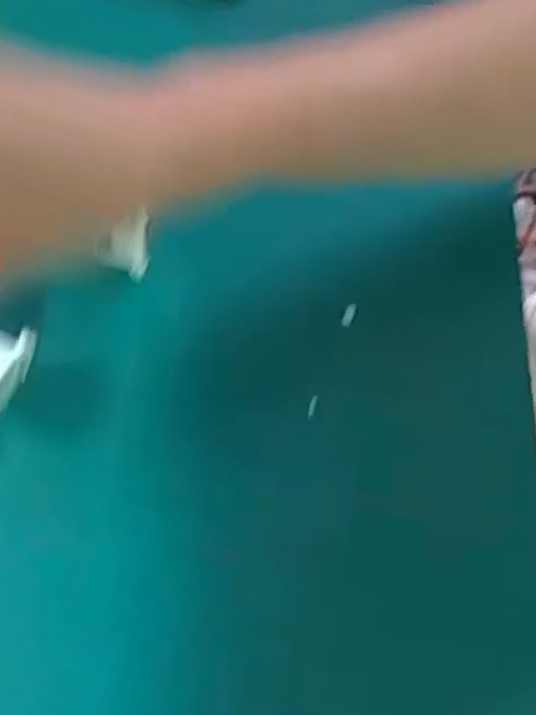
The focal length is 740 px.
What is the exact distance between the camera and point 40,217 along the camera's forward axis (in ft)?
0.807

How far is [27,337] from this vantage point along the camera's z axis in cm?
33.8

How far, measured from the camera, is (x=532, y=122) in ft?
1.009

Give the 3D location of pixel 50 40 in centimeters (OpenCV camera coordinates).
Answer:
(-12.8, -18.8, 49.3)

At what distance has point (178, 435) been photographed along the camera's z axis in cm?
38.4

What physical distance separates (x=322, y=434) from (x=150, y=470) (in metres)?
0.092

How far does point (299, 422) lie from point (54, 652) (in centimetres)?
17.0

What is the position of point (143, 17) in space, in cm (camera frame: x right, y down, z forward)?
(-6.9, -19.5, 46.7)

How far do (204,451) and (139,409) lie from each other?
0.041m

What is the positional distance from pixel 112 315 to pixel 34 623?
16.2cm

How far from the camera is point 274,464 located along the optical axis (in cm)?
40.2

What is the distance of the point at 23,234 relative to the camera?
0.809 ft

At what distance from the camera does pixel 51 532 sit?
0.382 metres

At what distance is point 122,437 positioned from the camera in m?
0.377

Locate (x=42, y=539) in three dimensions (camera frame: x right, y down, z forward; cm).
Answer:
(-11.0, 9.2, 38.0)

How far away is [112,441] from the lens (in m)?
0.377
